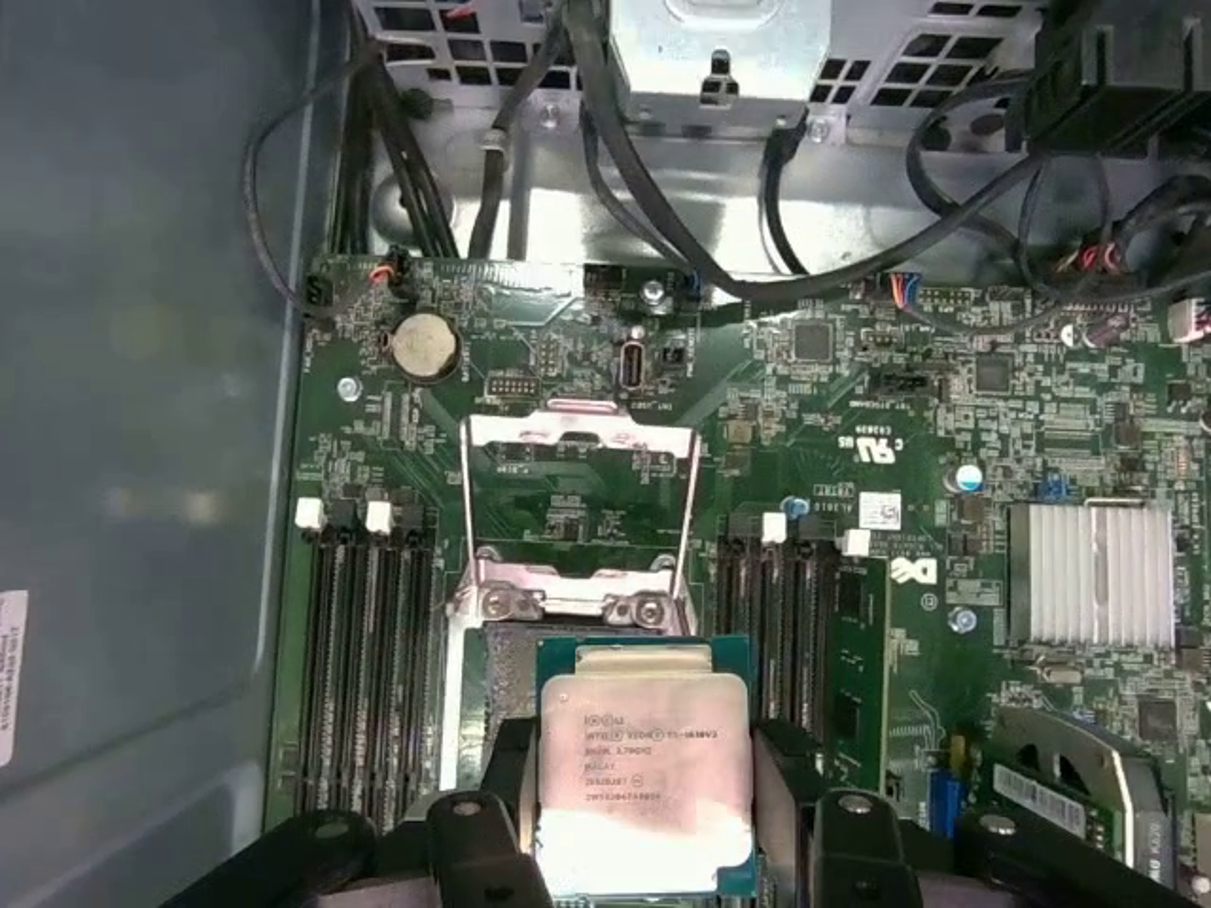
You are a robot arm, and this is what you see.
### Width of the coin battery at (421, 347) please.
0.9 inches

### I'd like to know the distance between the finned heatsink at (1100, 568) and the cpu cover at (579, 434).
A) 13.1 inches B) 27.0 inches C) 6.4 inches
C) 6.4 inches

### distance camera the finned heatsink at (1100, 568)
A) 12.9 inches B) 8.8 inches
B) 8.8 inches

